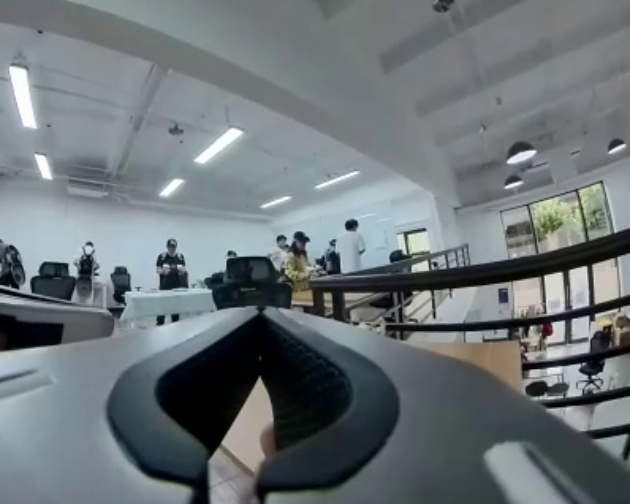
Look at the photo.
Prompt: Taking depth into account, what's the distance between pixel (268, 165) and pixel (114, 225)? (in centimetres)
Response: 431

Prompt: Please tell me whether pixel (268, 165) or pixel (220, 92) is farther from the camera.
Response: pixel (268, 165)

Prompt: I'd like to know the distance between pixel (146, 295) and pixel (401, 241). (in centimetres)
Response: 530

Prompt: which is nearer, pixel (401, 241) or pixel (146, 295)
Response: pixel (146, 295)

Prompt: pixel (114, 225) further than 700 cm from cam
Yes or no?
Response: no

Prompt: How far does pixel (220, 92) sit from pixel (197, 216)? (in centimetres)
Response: 404

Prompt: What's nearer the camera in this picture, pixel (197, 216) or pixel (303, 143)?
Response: pixel (303, 143)

